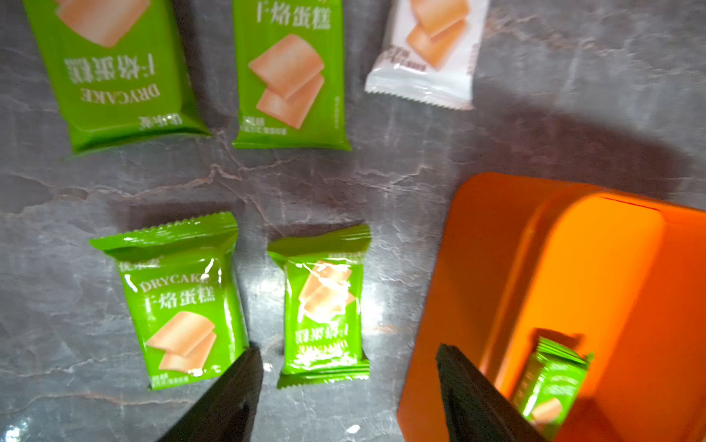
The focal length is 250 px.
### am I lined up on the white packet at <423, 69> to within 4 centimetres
no

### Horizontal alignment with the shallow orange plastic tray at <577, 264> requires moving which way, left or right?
right

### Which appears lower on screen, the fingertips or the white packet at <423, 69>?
the fingertips

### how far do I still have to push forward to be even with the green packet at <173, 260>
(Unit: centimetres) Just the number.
2.9

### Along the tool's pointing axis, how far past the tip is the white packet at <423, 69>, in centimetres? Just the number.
6.7

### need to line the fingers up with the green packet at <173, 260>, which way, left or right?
left

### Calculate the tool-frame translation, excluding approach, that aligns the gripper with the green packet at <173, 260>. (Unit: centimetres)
8.0 left / 2.2 up

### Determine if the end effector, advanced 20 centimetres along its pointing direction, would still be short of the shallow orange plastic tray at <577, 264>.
no

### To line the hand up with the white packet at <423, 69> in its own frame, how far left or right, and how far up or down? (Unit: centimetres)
3.3 right / 9.4 up

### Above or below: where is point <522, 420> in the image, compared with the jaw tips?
below

